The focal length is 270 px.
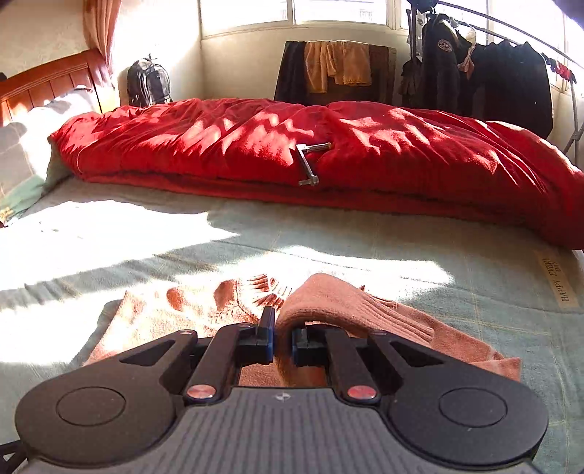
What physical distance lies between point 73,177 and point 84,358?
0.90 meters

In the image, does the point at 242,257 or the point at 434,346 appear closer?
the point at 434,346

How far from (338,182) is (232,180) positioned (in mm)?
226

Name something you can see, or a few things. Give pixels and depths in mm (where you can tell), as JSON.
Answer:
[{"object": "sleeve", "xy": [343, 309]}, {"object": "red quilt", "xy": [292, 145], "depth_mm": 550}]

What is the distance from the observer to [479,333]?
26.7 centimetres

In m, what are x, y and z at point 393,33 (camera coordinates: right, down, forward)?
(0.798, -1.569, 1.365)

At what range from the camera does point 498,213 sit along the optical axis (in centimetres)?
42.0

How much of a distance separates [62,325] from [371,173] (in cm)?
58.6

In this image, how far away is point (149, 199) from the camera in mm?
586

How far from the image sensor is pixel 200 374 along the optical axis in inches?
2.48

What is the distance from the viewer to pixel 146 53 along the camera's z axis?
4.252ft

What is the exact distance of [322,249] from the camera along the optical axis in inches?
16.15

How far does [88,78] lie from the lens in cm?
89.4

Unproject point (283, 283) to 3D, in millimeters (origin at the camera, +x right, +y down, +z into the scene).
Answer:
(1, 43, 354)

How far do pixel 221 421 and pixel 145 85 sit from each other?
177.0 centimetres

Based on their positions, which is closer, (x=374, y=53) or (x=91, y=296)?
(x=91, y=296)

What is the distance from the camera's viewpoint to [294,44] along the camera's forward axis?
1.21m
